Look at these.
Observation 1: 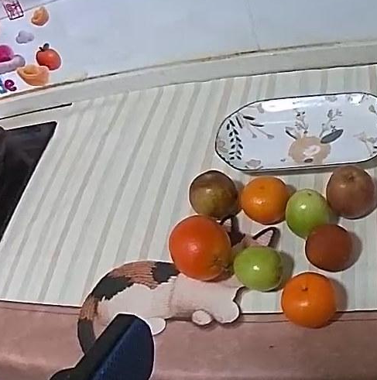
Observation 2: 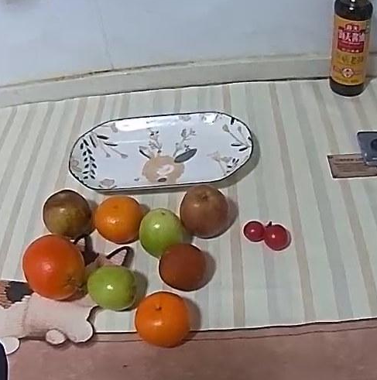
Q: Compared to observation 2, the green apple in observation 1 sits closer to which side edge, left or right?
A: Right
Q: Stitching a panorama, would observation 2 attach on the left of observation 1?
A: No
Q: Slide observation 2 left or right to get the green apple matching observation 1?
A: Right
